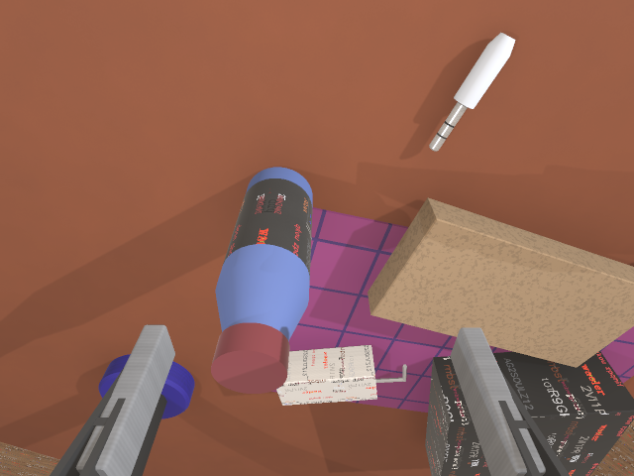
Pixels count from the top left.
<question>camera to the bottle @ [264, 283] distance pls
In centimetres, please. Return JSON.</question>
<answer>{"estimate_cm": 15.8}</answer>
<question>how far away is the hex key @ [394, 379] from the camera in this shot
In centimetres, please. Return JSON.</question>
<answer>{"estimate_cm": 37.9}</answer>
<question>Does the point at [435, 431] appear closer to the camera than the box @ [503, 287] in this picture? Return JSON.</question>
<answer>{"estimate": false}</answer>
